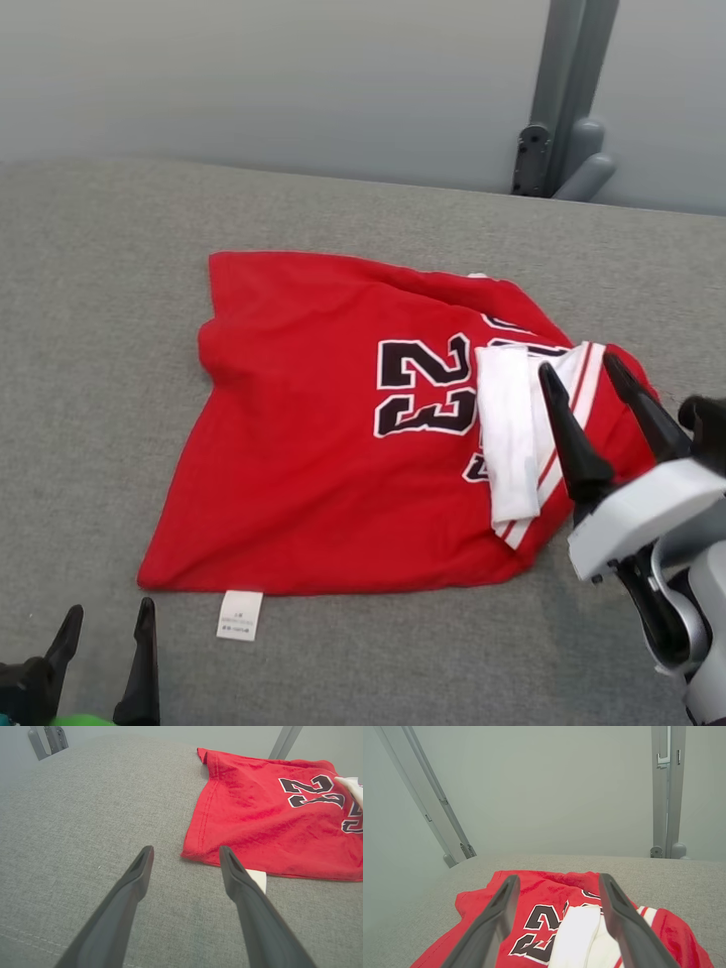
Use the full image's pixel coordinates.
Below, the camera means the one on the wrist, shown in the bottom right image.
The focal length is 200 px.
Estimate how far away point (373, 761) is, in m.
0.755
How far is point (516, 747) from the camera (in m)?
0.681
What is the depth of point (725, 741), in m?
0.431
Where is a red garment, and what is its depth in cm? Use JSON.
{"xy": [545, 891], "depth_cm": 32.0}
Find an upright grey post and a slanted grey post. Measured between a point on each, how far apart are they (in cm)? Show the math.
Upright grey post: at (663, 792), depth: about 54.7 cm
Slanted grey post: at (427, 800), depth: about 95.0 cm
Difference across the image: about 91.3 cm
Depth difference = 95.0 - 54.7 = 40.3 cm
Distance = sqrt(difference across the image^2 + depth difference^2) = sqrt(91.3^2 + 40.3^2) = 99.8 cm
